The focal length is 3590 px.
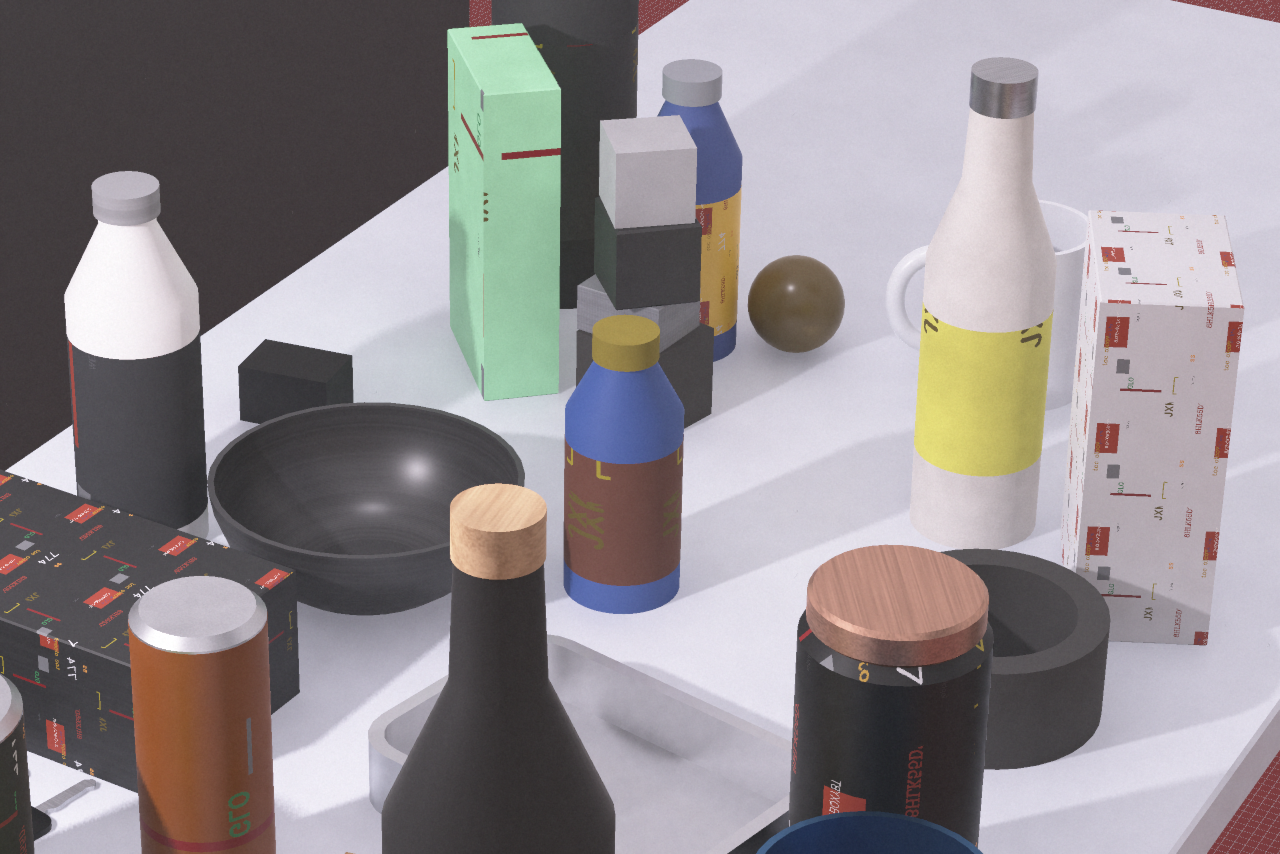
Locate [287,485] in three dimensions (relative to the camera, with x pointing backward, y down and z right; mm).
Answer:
(-1679, 27, -165)

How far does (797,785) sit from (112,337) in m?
0.41

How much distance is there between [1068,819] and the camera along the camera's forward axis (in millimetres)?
1495

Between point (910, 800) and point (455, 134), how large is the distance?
56.1cm

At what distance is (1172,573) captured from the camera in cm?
159.8

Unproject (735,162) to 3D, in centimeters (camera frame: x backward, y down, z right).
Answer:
(-180.6, -13.3, 4.8)

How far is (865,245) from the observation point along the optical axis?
1.97 meters

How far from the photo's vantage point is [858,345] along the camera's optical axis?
1.87 metres

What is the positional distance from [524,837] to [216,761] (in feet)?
0.91

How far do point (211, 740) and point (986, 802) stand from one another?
337mm

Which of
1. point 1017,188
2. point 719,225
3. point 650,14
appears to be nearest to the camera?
point 1017,188

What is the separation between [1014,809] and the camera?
1500 mm

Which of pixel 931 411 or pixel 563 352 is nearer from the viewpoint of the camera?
pixel 931 411

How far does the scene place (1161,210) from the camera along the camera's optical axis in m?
2.02

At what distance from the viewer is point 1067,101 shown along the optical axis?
7.061 feet

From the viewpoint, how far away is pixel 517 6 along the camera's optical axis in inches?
71.85

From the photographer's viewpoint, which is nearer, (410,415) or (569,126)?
(410,415)
